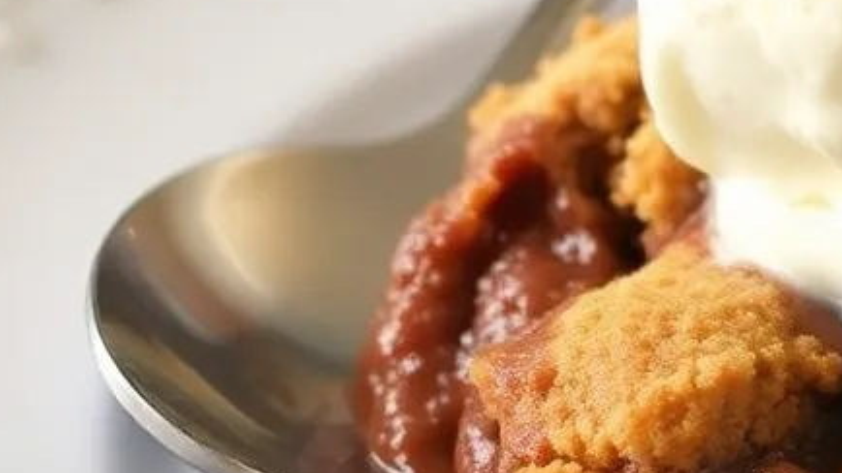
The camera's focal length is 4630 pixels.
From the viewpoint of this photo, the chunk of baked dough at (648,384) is 36.7 cm away.
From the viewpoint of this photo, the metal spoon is 41.4 cm away.
